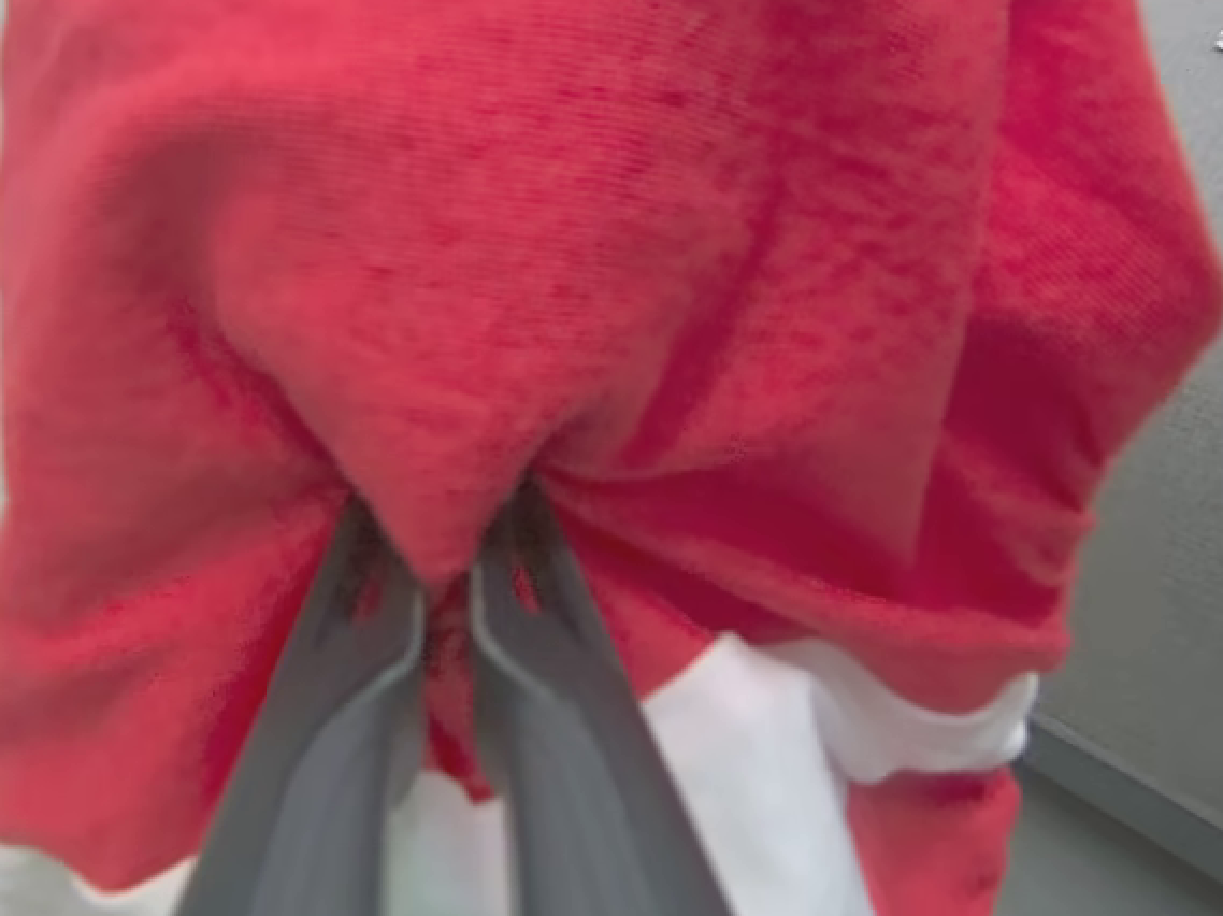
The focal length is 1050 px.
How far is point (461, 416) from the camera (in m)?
0.08
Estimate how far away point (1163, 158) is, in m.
0.09
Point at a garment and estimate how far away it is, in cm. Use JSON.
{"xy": [592, 158], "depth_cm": 7.8}
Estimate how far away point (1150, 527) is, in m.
0.40
